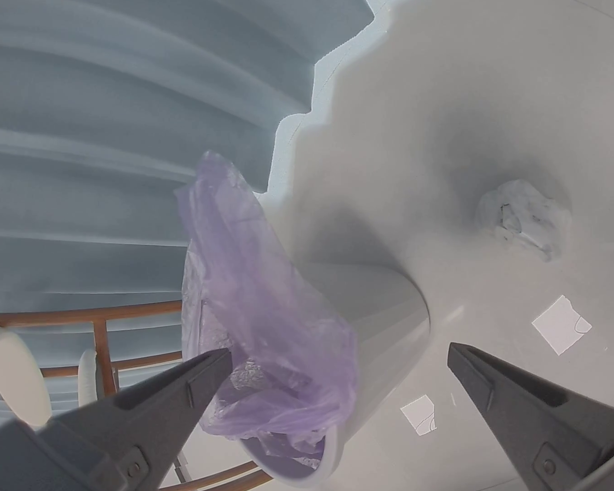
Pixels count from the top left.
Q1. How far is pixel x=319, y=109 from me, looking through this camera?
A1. Approx. 19.1in

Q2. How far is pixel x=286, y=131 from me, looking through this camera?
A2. Approx. 21.8in

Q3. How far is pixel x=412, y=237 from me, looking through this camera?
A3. Approx. 12.9in

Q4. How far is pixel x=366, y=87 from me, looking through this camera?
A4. Approx. 15.4in

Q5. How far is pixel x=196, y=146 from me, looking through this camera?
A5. Approx. 17.0in

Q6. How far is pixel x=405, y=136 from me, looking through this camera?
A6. Approx. 13.2in

